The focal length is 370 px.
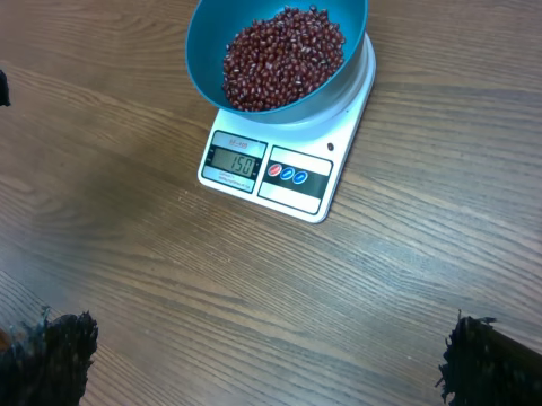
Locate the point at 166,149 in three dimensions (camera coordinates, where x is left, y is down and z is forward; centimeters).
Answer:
(12.9, -6.6, 45.4)

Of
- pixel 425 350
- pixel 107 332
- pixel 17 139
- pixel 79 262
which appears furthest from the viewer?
pixel 17 139

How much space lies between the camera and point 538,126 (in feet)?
1.036

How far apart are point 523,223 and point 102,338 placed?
1.482 ft

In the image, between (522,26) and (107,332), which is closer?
(522,26)

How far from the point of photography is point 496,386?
7.8 centimetres

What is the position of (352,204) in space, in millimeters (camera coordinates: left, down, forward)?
(-80, 2, 359)

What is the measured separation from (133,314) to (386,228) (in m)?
0.296

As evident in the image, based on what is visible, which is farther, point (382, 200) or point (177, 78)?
point (177, 78)

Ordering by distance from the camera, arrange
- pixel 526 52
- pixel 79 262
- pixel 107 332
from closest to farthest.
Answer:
pixel 526 52, pixel 107 332, pixel 79 262

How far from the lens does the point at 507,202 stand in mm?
312

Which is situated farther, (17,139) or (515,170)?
(17,139)

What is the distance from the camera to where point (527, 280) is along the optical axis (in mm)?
295

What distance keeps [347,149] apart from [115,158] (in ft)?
0.997

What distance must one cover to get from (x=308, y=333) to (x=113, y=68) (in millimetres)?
443

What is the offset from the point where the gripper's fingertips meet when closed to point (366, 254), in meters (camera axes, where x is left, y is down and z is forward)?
(-0.089, 0.014, 0.250)

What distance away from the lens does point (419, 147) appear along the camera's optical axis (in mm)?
348

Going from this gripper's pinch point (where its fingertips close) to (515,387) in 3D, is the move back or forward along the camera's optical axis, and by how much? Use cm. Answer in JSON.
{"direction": "back", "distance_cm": 2.4}

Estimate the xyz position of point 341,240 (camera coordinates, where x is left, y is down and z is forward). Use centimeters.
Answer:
(-6.9, 3.7, 35.6)

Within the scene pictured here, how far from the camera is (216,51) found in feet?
1.226

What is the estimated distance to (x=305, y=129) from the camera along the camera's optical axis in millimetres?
363

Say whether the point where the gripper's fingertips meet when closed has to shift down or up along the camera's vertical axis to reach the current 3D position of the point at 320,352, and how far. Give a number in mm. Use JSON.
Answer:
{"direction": "down", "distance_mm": 105}

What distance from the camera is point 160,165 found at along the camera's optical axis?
452 mm

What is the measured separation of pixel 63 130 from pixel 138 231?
21.5 centimetres

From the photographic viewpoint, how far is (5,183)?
0.549 m

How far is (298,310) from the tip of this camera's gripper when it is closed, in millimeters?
271

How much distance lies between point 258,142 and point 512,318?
0.910ft
